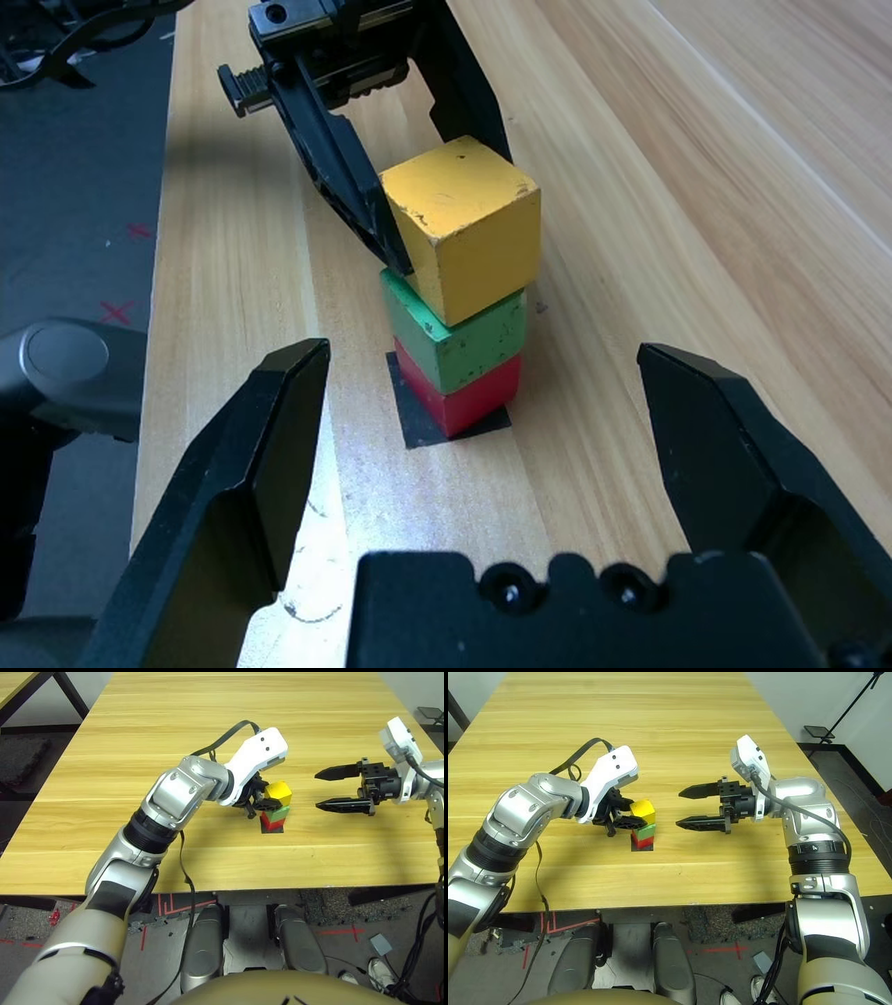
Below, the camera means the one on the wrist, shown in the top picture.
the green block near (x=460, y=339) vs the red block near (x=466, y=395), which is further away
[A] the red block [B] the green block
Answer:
[A]
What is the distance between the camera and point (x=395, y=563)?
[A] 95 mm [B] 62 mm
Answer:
[B]
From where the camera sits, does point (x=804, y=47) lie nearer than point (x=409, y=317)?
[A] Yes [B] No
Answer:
[B]
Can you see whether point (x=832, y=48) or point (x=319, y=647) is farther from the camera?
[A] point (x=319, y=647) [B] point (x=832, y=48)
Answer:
[B]
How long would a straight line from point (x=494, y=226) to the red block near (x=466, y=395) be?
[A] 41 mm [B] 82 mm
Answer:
[B]
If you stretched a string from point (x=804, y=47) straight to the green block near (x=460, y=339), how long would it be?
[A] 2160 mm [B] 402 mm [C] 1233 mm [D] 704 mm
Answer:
[B]
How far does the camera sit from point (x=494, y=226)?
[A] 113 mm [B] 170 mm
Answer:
[B]
